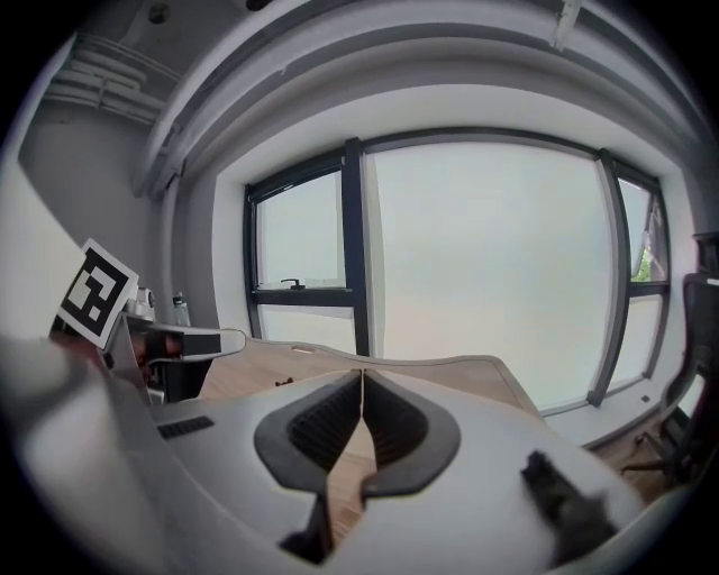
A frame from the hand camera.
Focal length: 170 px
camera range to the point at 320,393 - 7.8 cm
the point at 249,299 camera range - 116.9 cm
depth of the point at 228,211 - 99.7 cm
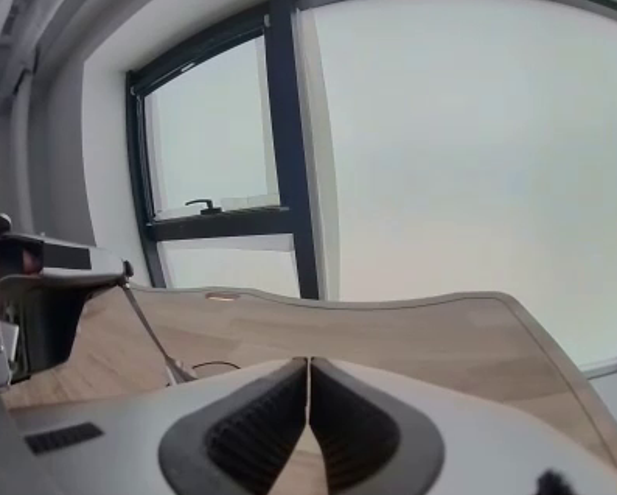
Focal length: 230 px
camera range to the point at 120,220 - 100.4 cm
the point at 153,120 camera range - 102.6 cm
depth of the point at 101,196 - 90.5 cm
